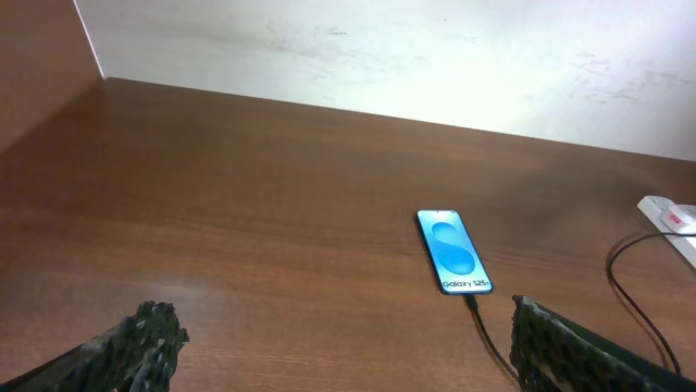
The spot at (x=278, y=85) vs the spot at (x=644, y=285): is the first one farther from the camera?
yes
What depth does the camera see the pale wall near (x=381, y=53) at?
741 millimetres
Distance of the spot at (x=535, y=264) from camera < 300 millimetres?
no
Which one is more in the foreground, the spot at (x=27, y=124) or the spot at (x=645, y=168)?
the spot at (x=27, y=124)
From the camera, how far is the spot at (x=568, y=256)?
569 millimetres
